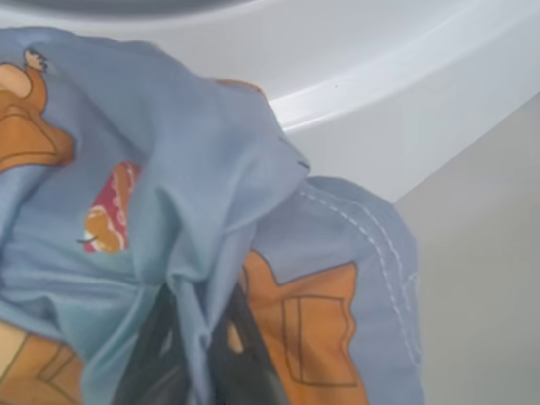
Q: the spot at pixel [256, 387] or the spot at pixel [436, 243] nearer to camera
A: the spot at pixel [256, 387]
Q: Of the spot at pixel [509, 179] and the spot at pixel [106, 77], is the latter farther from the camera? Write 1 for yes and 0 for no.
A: 0
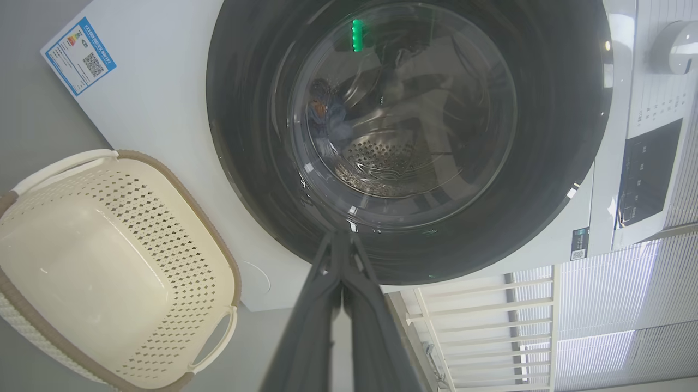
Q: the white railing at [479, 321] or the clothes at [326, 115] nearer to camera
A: the clothes
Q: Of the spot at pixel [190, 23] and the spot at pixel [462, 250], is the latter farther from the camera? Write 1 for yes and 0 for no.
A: 1
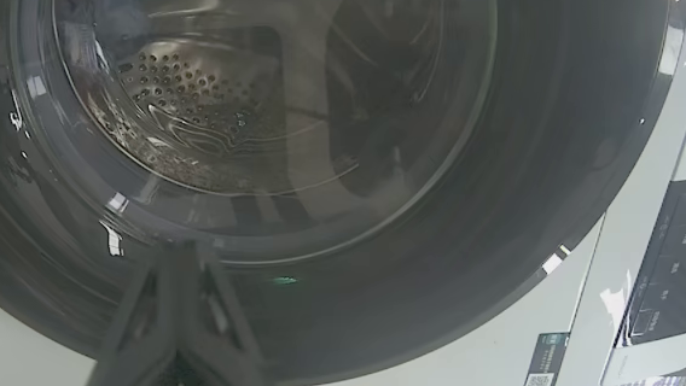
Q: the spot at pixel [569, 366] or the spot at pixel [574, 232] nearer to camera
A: the spot at pixel [574, 232]
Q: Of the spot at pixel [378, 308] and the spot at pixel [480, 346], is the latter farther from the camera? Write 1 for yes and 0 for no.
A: 1
